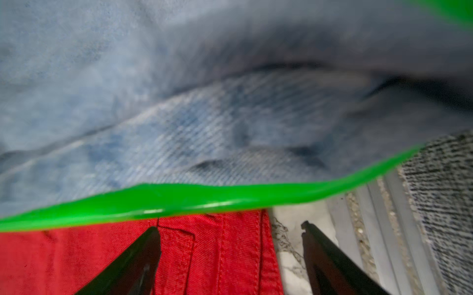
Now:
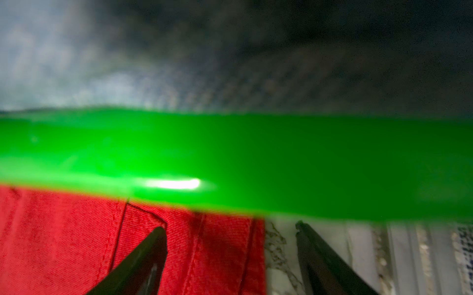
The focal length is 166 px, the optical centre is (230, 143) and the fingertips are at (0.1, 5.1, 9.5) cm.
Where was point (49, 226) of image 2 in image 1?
[90, 258]
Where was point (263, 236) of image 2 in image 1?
[270, 229]
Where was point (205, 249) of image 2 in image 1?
[228, 248]
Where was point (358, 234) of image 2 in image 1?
[338, 213]
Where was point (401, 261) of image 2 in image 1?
[372, 227]
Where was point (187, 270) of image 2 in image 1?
[217, 267]
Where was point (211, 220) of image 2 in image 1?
[229, 224]
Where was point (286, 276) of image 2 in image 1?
[292, 255]
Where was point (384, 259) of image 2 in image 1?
[361, 228]
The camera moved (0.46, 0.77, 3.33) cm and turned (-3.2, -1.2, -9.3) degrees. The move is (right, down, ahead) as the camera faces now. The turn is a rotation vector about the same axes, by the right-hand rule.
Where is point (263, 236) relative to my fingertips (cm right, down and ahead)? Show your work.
In image 1: (270, 229)
Lens distortion: small, but non-square pixels can throw off triangulation
Depth: about 9.7 cm
Right of the camera: about 1.9 cm
Down from the camera: about 5.1 cm
From the fingertips = (right, down, depth) - fingertips = (1.9, 5.1, 9.7) - (0.1, 5.1, 9.5) = (1.8, 0.0, 0.2) cm
Between the fingers? yes
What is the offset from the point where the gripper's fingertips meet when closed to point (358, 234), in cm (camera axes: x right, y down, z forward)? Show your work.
In image 1: (338, 213)
Lens distortion: small
Corrected for the turn = (338, 213) rotated by (3.2, 1.2, 9.3) degrees = (328, 220)
Shift in x = 328 - 358 = -30 px
Pixels from centre = 328 - 230 = 98 px
Depth = (focal length * move right - pixels from centre * move ahead) / shift = (166 * 0.46 - 98 * 3.33) / (-30) = (76.36 - 326.34) / (-30) = -249.98 / (-30) = 8.3 cm
Right of the camera: about 6.4 cm
Down from the camera: about 4.3 cm
From the fingertips = (right, down, depth) - fingertips = (6.4, 4.3, 8.3) - (0.1, 5.1, 9.5) = (6.3, -0.8, -1.2) cm
Between the fingers? no
